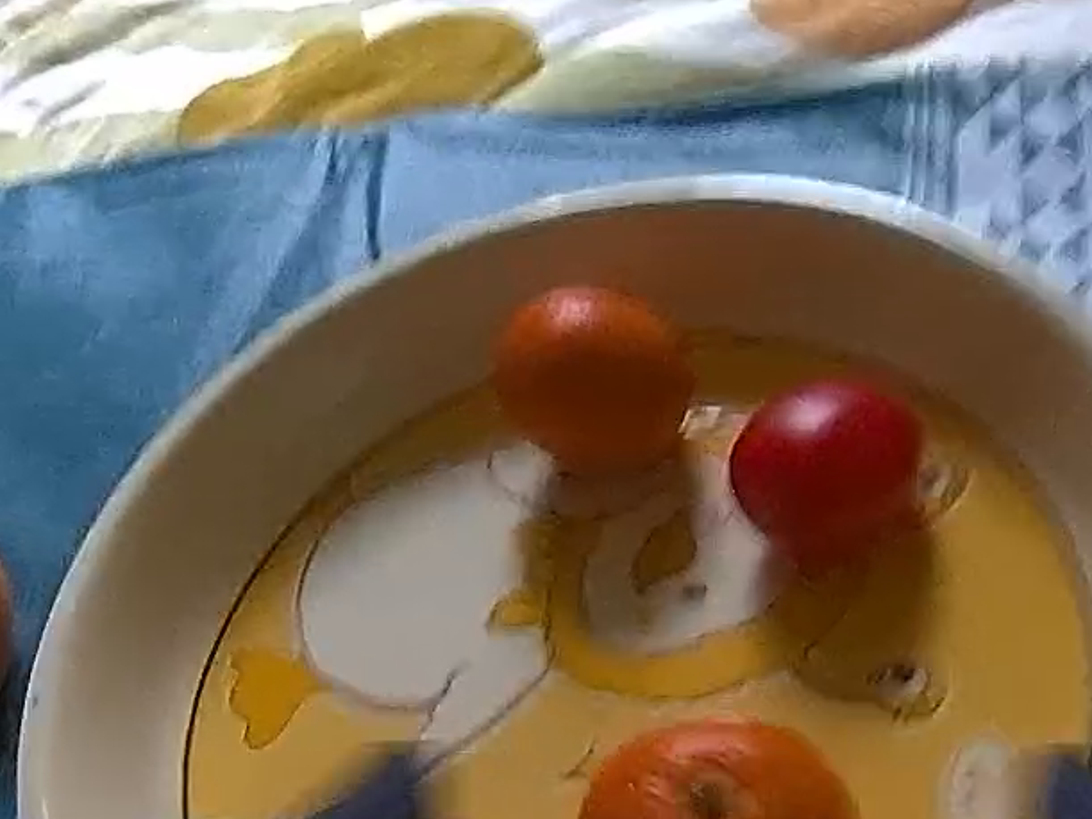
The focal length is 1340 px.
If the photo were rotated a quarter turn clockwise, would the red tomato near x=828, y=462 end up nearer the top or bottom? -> Bottom
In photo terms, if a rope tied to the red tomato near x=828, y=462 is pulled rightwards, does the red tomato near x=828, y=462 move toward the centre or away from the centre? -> Away from the centre
